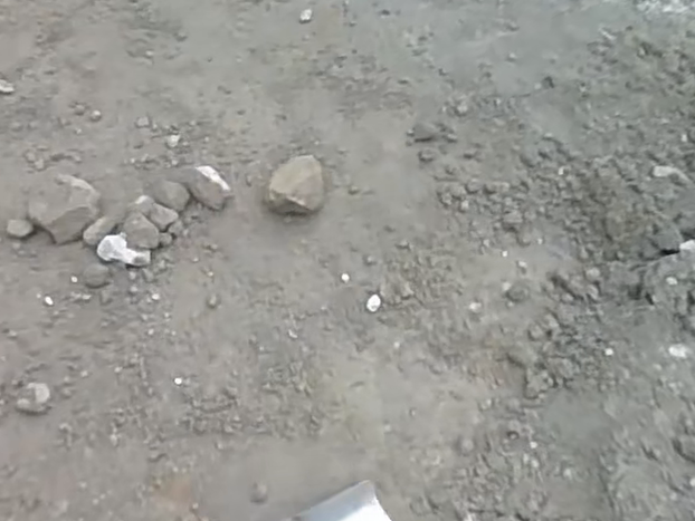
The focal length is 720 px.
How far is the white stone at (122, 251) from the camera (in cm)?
117.8
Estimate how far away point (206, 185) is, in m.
1.21
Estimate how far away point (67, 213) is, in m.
1.19
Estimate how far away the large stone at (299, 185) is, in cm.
122.6
